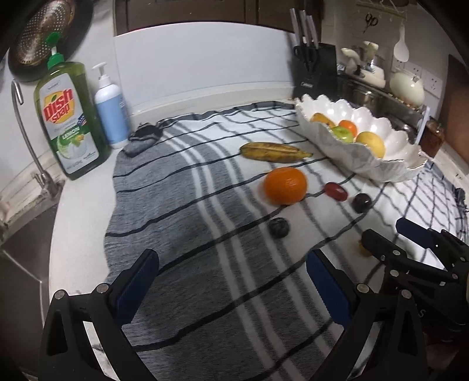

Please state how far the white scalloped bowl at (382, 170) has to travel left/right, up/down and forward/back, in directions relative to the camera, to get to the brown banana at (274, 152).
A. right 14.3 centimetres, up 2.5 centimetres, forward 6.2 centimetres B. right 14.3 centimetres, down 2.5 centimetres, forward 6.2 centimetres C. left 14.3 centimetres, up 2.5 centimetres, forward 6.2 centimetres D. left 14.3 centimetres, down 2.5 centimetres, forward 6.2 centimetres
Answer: C
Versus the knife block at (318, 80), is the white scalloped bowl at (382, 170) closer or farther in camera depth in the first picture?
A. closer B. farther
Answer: A
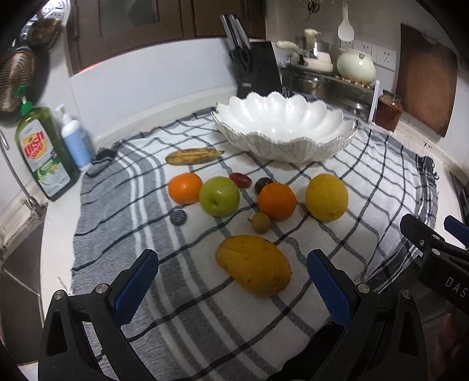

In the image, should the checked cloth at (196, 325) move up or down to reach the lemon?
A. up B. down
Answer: A
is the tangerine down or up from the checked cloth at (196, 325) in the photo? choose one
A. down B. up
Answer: B
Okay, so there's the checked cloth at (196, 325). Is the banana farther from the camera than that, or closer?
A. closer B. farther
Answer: B
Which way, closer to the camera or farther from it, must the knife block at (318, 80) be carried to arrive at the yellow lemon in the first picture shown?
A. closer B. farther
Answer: A
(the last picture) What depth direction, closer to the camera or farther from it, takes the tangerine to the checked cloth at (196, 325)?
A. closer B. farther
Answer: A
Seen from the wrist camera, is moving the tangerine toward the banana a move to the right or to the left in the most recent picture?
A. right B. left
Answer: B
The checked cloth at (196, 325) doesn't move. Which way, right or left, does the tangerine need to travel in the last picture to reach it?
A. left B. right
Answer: A
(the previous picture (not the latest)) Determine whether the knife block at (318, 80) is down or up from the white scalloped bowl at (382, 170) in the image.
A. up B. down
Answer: A
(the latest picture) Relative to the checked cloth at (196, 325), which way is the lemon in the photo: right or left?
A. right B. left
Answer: A
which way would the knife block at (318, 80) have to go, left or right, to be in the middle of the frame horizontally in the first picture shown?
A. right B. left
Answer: B
